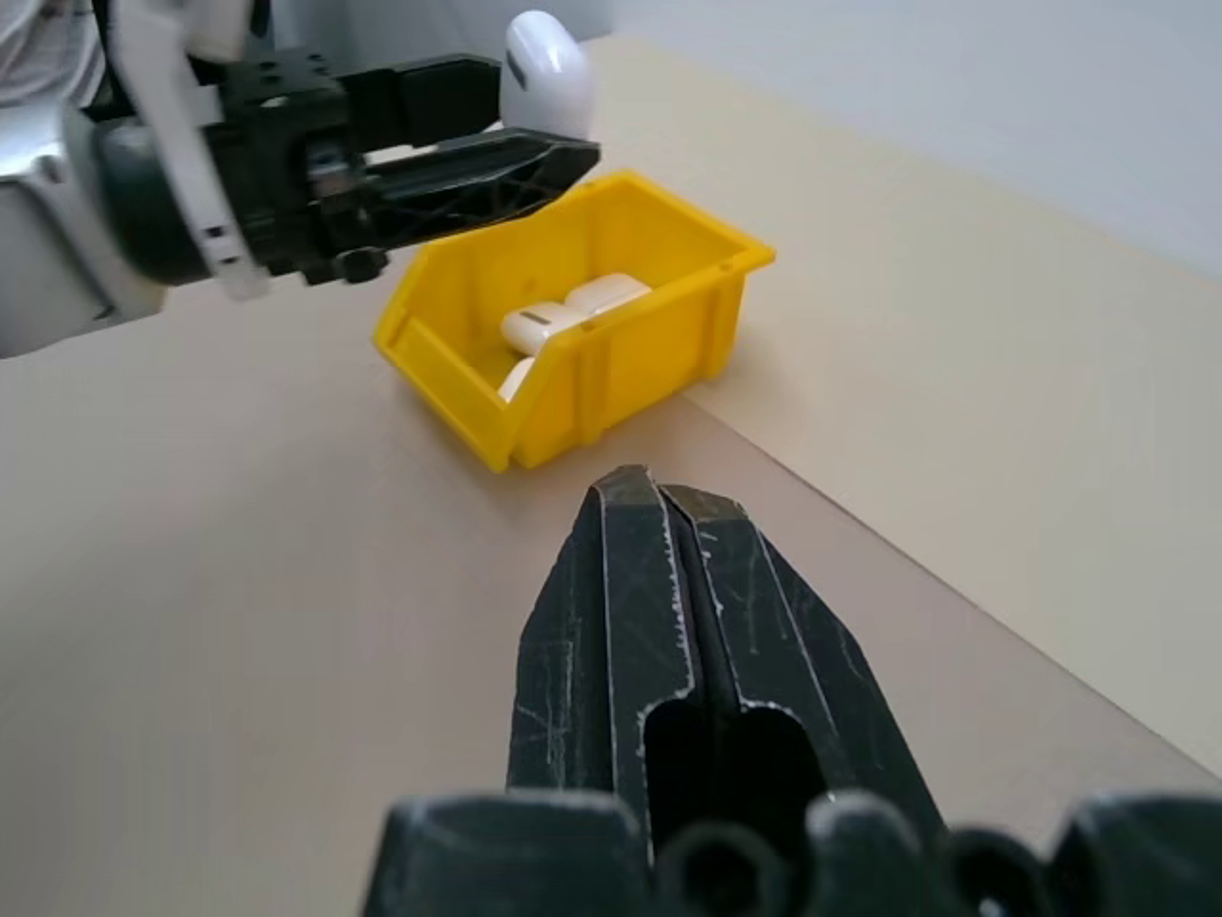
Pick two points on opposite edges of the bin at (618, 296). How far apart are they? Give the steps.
Real size ≈ 18.2 cm
Edge pixels: (412, 385), (753, 239)
Apparent size = √((753 - 412)² + (385 - 239)²) = 371 px
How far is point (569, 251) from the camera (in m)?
0.412
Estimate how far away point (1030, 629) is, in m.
0.323
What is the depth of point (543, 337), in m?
0.378
